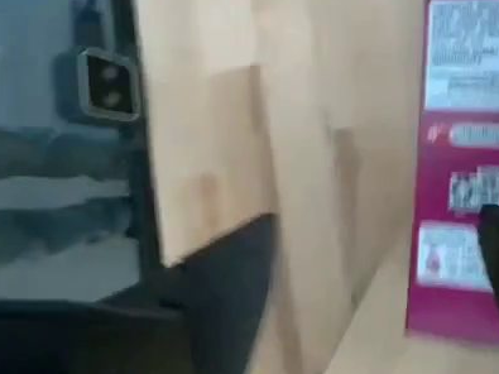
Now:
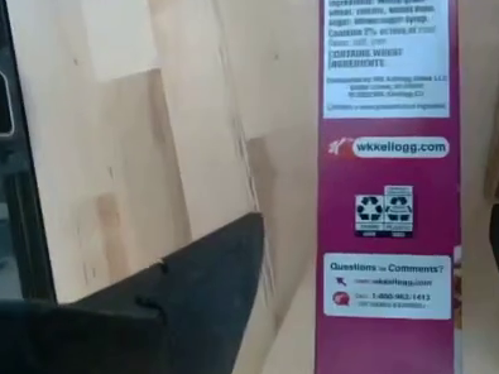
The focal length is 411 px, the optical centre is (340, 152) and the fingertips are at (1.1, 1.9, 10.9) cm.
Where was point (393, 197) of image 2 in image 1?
[485, 178]
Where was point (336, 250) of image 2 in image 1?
[431, 224]
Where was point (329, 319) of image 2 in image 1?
[420, 289]
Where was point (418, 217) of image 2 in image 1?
out of view
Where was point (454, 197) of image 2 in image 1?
out of view
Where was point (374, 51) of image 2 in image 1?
[473, 50]
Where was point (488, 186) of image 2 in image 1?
out of view
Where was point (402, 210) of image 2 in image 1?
[490, 191]
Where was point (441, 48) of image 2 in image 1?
out of view
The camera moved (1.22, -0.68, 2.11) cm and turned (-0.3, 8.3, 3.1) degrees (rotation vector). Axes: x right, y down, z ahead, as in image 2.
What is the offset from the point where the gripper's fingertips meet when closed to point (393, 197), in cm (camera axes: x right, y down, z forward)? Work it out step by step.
Same point in image 1: (485, 178)
Lens distortion: small
With the camera's turn undone = (485, 178) rotated by (0.3, -8.3, -3.1) degrees = (422, 169)
Parallax in x = 422 - 393 = 29 px
Pixels from centre = 422 - 340 = 82 px
Depth = (focal length * move right - pixels from centre * move ahead) / parallax = (411 * 1.22 - 82 * 2.11) / 29 = (501.42 - 173.02) / 29 = 328.4 / 29 = 11.3 cm
Right of the camera = (x - centre x) * depth / focal length = (393 - 340) * 11.3 / 411 = 1.5 cm
Down from the camera = (y - centre y) * depth / focal length = (197 - 152) * 11.3 / 411 = 1.2 cm
From the fingertips = (right, down, depth) - fingertips = (1.5, 1.2, 11.3) - (1.1, 1.9, 10.9) = (0.4, -0.7, 0.4) cm
Between the fingers? maybe
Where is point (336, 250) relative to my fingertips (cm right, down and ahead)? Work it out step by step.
Same point in image 1: (431, 224)
Lens distortion: small
With the camera's turn undone = (431, 224) rotated by (0.3, -8.3, -3.1) degrees = (374, 217)
Parallax in x = 374 - 336 = 38 px
Pixels from centre = 374 - 340 = 34 px
Depth = (focal length * move right - pixels from centre * move ahead) / parallax = (411 * 1.22 - 34 * 2.11) / 38 = (501.42 - 71.74) / 38 = 429.68 / 38 = 11.3 cm
Right of the camera = (x - centre x) * depth / focal length = (336 - 340) * 11.3 / 411 = -0.1 cm
Down from the camera = (y - centre y) * depth / focal length = (250 - 152) * 11.3 / 411 = 2.7 cm
From the fingertips = (right, down, depth) - fingertips = (-0.1, 2.7, 11.3) - (1.1, 1.9, 10.9) = (-1.2, 0.8, 0.4) cm
Between the fingers? yes
